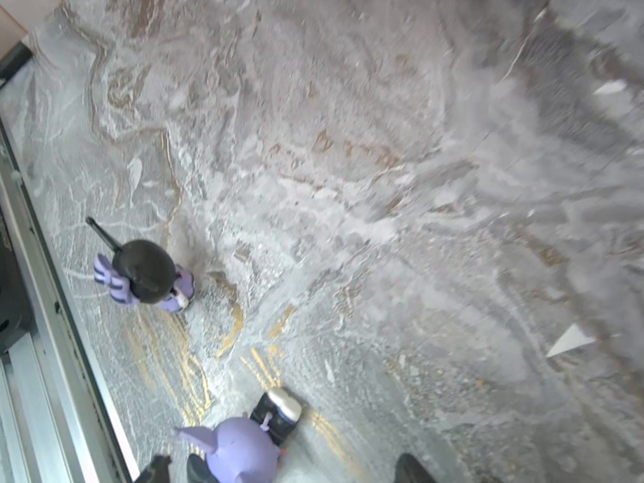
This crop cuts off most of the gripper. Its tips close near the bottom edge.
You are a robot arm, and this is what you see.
[request] What about the black-purple figurine at pixel [141, 275], within 50 millimetres of the jaw tips?
(a) No (b) Yes
[reply] (a) No
